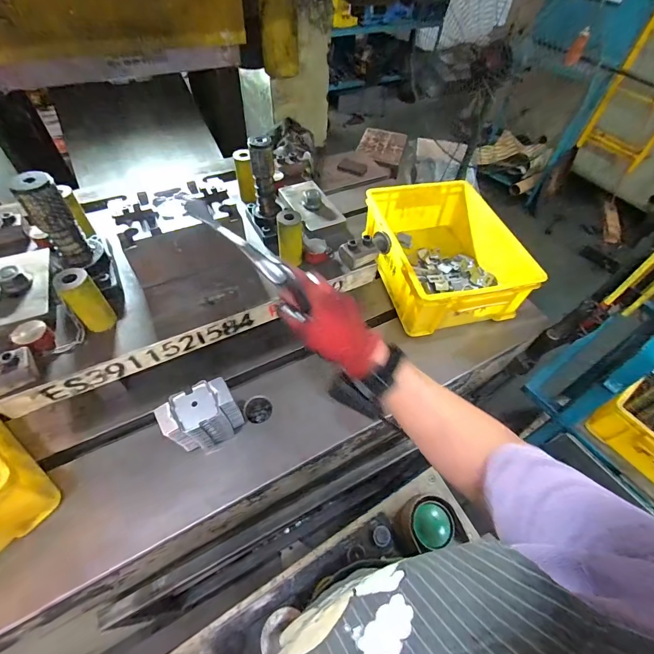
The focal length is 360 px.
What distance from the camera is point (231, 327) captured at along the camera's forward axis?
58.4 cm

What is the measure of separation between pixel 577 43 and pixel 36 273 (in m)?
2.832

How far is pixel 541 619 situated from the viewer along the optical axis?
0.215m

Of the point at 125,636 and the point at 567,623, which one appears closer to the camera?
the point at 567,623

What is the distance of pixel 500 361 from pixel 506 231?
28.1 cm

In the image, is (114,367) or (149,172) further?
(149,172)

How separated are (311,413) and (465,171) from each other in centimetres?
184.8

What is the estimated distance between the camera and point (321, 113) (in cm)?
100.2

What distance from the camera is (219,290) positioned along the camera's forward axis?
0.597 metres

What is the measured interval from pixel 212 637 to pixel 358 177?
109.2 cm

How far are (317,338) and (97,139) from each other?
1268mm

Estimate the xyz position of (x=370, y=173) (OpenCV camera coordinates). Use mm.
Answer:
(140, -493, 1093)

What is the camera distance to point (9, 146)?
1.297 metres

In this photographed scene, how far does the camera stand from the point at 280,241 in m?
0.590

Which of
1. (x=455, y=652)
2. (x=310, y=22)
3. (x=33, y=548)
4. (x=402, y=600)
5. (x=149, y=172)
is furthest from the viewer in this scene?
(x=149, y=172)

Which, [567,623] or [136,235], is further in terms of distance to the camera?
[136,235]

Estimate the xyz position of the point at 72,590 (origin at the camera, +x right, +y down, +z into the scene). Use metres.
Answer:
(-0.325, 0.335, 0.491)

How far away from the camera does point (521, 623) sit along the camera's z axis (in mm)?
221

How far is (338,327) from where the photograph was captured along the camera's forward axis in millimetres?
401

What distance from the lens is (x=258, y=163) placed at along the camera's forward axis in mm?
569

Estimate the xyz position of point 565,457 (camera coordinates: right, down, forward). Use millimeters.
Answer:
(615, 331, 917)

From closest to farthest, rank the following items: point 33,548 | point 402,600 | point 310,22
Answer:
1. point 402,600
2. point 33,548
3. point 310,22

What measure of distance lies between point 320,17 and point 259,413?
92.3cm
